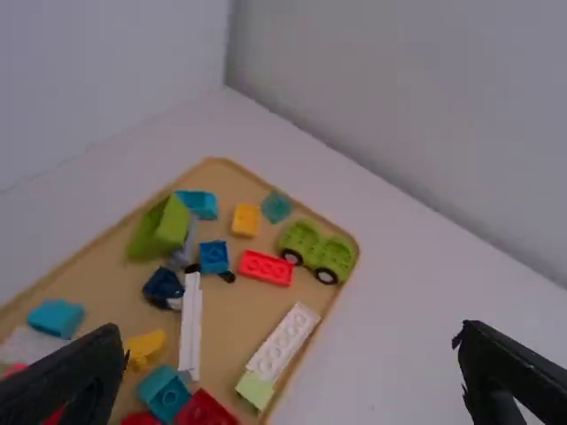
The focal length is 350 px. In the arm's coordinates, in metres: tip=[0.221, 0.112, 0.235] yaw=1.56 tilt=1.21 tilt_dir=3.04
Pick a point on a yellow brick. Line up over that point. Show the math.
Yellow brick: at (245, 220)
Going straight down, the gripper lands: below the image
Gap right in the image ≈ -0.001 m
Gap up in the image ≈ 0.260 m
Image right, in the arm's axes = (cos(yaw), sin(yaw)) = (cos(1.56), sin(1.56)) = (0.011, 1.000)
Image up, in the arm's axes = (-sin(yaw), cos(yaw)) = (-1.000, 0.011)
Move = gap right × image right + gap up × image up = -0.001 × (0.011, 1.000) + 0.260 × (-1.000, 0.011) = (-0.260, 0.002) m
Target = tip + move = (0.221, 0.112) + (-0.260, 0.002) = (-0.039, 0.114) m
Length of the move = √((-0.260)² + 0.002²) = 0.260 m
Lined up before moving (within 0.02 m)? 0.260 ≥ 0.02, so no
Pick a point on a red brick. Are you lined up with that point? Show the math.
Red brick: at (265, 267)
Going straight down, the gripper lands: below the image
Gap right in the image ≈ 0.031 m
Gap up in the image ≈ 0.201 m
Image right, in the arm's axes = (cos(yaw), sin(yaw)) = (cos(1.56), sin(1.56)) = (0.011, 1.000)
Image up, in the arm's axes = (-sin(yaw), cos(yaw)) = (-1.000, 0.011)
Move = gap right × image right + gap up × image up = 0.031 × (0.011, 1.000) + 0.201 × (-1.000, 0.011) = (-0.201, 0.033) m
Target = tip + move = (0.221, 0.112) + (-0.201, 0.033) = (0.020, 0.145) m
Length of the move = √((-0.201)² + 0.033²) = 0.204 m
Lined up (within 0.02 m)? 0.204 ≥ 0.02, so no
